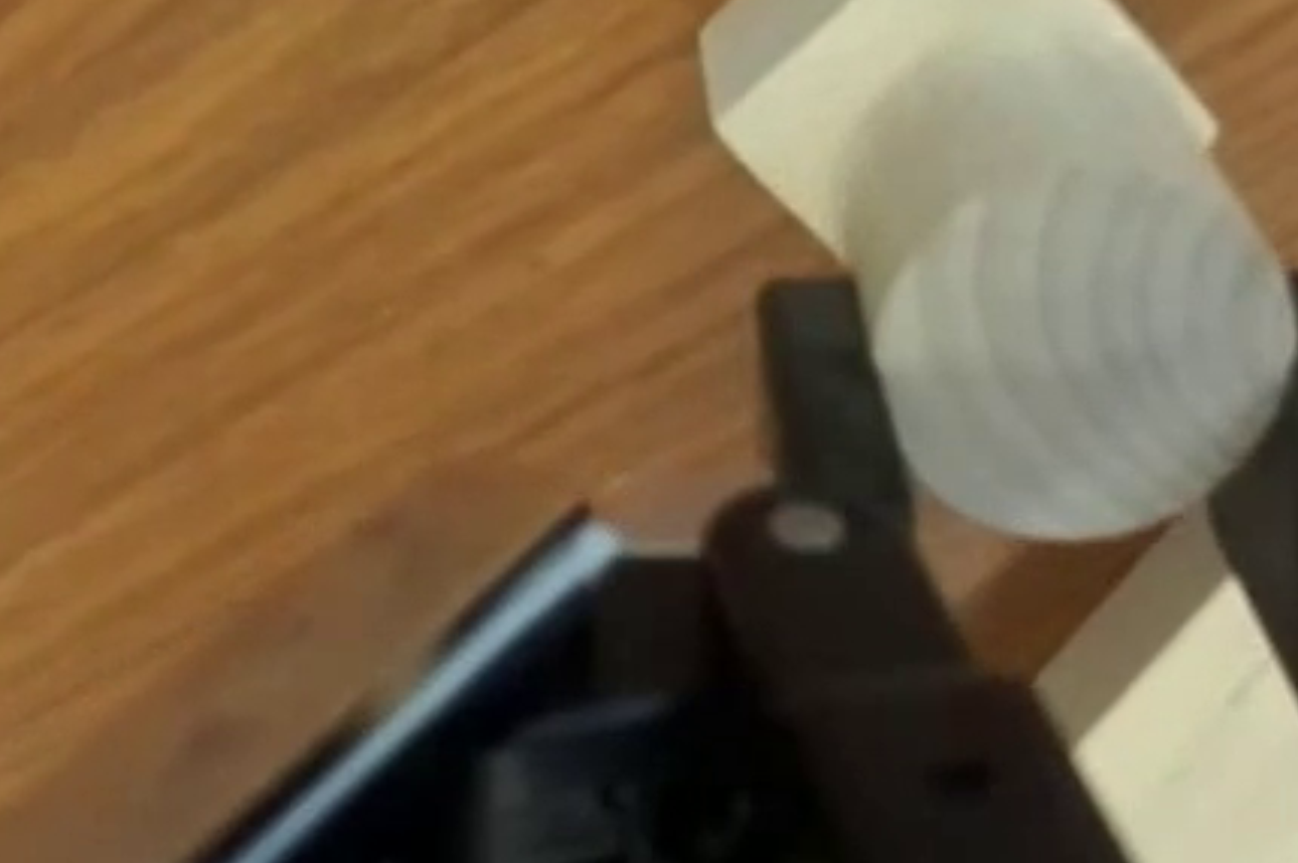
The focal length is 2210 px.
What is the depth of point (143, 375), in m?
0.215
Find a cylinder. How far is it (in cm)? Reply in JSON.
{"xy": [1055, 245], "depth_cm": 14.9}
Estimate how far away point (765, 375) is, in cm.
15.8
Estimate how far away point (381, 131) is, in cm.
20.6
